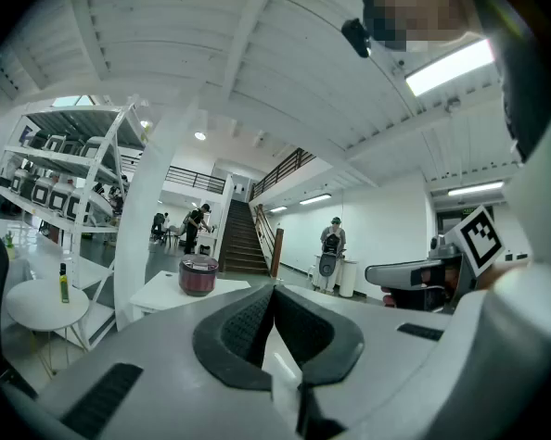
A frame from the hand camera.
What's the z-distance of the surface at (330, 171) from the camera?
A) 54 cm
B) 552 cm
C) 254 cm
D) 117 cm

C) 254 cm

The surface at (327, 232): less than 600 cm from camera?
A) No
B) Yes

B) Yes

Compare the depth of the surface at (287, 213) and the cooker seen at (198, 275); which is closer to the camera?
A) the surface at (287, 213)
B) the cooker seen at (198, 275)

B) the cooker seen at (198, 275)

